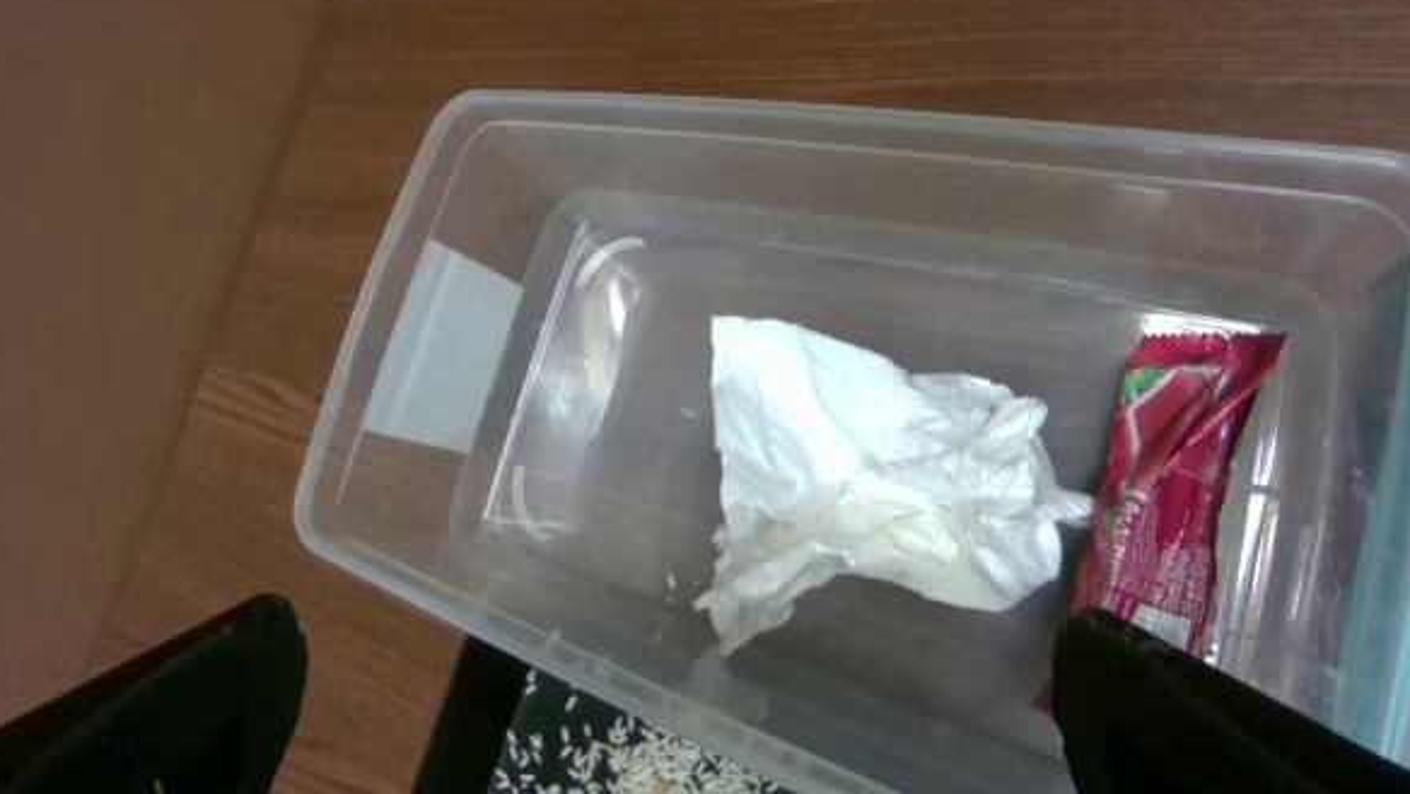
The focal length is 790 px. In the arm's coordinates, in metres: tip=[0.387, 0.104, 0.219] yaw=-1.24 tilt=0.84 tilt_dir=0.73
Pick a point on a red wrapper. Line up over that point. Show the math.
Red wrapper: at (1193, 380)
Going straight down, the gripper lands at: (915, 617)
Offset right in the image ≈ 0.097 m
Offset up in the image ≈ 0.076 m
Image right, in the arm's axes = (cos(yaw), sin(yaw)) = (cos(-1.24), sin(-1.24)) = (0.325, -0.946)
Image up, in the arm's axes = (-sin(yaw), cos(yaw)) = (0.946, 0.325)
Move = offset right × image right + offset up × image up = 0.097 × (0.325, -0.946) + 0.076 × (0.946, 0.325) = (0.103, -0.067) m
Goal = tip + move = (0.387, 0.104) + (0.103, -0.067) = (0.490, 0.037) m
Distance to move = √(0.103² + (-0.067)²) = 0.123 m
Already lined up (within 0.02 m)? 0.123 ≥ 0.02, so no
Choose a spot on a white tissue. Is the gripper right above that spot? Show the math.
White tissue: at (887, 483)
Going straight down, the gripper lands at: (915, 617)
Offset right in the image ≈ -0.001 m
Offset up in the image ≈ 0.045 m
Image right, in the arm's axes = (cos(yaw), sin(yaw)) = (cos(-1.24), sin(-1.24)) = (0.325, -0.946)
Image up, in the arm's axes = (-sin(yaw), cos(yaw)) = (0.946, 0.325)
Move = offset right × image right + offset up × image up = -0.001 × (0.325, -0.946) + 0.045 × (0.946, 0.325) = (0.042, 0.016) m
Goal = tip + move = (0.387, 0.104) + (0.042, 0.016) = (0.429, 0.120) m
Distance to move = √(0.042² + 0.016²) = 0.045 m
Lined up (within 0.02 m)? 0.045 ≥ 0.02, so no
